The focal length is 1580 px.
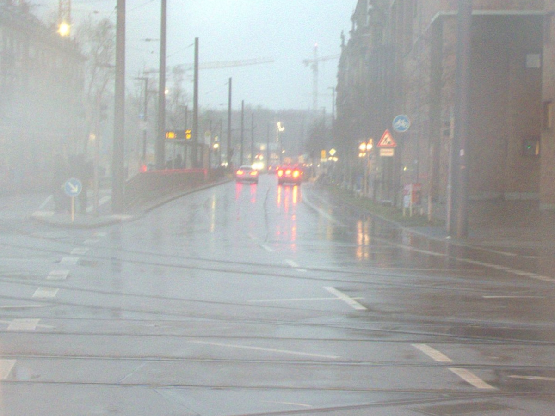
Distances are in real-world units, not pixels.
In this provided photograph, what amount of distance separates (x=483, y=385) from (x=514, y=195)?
64178 millimetres

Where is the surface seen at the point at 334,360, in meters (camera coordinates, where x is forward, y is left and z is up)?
(12.74, -0.46, -1.22)

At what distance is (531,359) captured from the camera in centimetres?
1309

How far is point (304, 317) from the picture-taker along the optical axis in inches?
634

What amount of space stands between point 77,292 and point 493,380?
85.7 ft

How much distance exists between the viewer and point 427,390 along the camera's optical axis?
11250mm

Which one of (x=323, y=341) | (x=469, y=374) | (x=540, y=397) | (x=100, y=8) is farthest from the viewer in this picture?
(x=100, y=8)

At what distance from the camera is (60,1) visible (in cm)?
3665

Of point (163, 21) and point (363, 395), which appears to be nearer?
point (363, 395)

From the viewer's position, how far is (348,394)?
1109cm

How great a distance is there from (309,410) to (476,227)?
31.0 metres

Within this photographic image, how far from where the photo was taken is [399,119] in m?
68.7

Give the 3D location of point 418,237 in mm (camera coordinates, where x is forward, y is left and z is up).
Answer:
(57448, -5122, -1070)

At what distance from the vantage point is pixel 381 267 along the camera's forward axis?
226ft

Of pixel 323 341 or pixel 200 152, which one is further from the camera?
pixel 200 152

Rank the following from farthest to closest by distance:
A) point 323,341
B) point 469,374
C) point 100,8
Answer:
point 100,8, point 323,341, point 469,374

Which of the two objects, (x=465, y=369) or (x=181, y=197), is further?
(x=181, y=197)

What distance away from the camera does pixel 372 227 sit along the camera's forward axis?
226ft

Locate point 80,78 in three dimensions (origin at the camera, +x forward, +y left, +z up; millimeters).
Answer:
(36888, 4576, 2985)

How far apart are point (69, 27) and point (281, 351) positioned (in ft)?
80.7

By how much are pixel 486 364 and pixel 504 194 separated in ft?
207

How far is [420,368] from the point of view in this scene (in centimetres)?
1232

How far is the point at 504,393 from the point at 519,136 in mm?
64463
